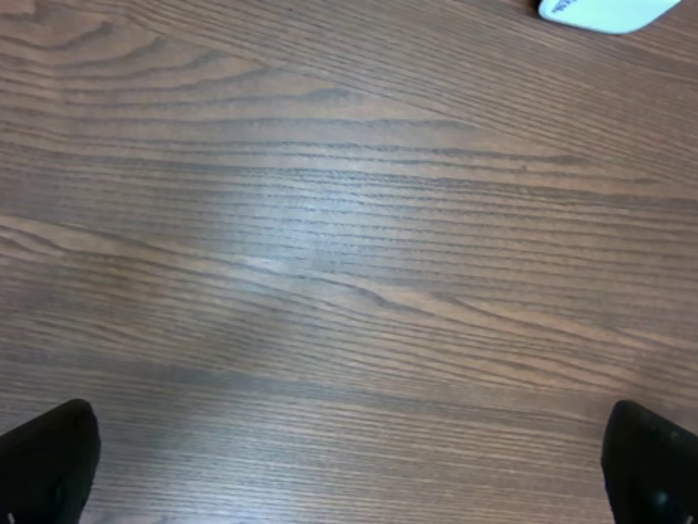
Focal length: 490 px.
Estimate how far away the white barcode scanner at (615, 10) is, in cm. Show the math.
True size ≈ 8.3 cm
Edge pixels: (539, 10), (665, 10)
Apparent size = 665 − 539 = 126 px
Distance from the camera = focal length × true size / apparent size = 490 × 8.3 / 126 = 32.3 cm
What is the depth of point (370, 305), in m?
0.322
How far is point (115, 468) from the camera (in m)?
0.283
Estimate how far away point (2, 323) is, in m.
0.268
